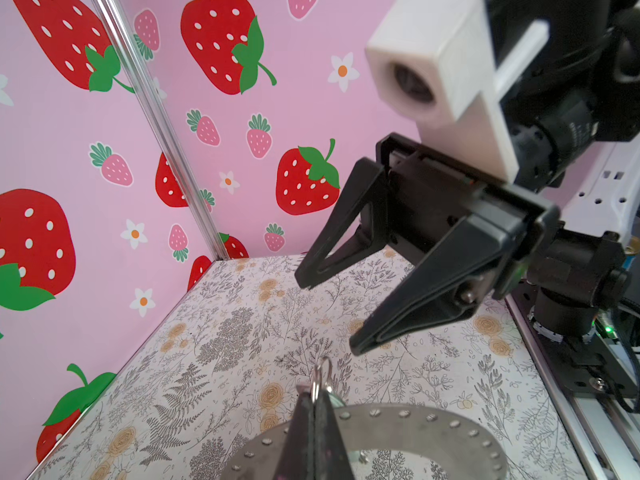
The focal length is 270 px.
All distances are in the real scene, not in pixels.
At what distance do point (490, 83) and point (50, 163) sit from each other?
2.197 ft

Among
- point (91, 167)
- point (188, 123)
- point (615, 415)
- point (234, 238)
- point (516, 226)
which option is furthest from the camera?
point (234, 238)

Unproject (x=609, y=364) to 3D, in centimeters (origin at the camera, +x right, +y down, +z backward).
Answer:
(35.9, 14.4, -33.3)

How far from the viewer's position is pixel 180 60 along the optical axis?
0.620m

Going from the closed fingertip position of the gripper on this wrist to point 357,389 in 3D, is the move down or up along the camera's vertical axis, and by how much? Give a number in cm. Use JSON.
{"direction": "down", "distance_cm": 15.1}

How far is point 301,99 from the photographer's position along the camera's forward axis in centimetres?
60.3

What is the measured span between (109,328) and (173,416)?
254 mm

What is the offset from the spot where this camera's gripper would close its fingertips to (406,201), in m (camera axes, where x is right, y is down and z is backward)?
(0.053, -0.076, -0.069)

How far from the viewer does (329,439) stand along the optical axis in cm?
6.8

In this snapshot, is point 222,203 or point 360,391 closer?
point 360,391

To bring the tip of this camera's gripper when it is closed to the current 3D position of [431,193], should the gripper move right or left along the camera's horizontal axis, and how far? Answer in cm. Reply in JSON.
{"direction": "right", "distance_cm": 5.9}

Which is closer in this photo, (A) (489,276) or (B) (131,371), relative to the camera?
(A) (489,276)

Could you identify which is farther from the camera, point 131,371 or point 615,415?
point 131,371

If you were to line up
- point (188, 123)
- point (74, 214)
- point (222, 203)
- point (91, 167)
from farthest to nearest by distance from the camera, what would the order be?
point (222, 203)
point (188, 123)
point (91, 167)
point (74, 214)

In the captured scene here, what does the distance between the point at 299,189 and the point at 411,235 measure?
1.817 ft

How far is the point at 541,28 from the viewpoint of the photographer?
3.75 inches

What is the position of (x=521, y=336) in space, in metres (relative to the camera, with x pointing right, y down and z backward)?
(0.298, 0.135, -0.397)

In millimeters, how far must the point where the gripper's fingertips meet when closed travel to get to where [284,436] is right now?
17

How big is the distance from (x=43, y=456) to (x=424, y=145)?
697mm

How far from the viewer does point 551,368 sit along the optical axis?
34.7cm

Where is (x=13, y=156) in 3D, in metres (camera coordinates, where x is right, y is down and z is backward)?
(-0.501, -0.128, -0.432)

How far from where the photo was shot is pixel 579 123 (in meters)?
0.165

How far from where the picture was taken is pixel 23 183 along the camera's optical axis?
439mm

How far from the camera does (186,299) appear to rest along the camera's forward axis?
26.90 inches

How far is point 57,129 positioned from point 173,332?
0.425m

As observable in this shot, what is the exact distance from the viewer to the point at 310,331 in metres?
0.498

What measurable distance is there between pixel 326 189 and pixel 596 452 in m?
0.596
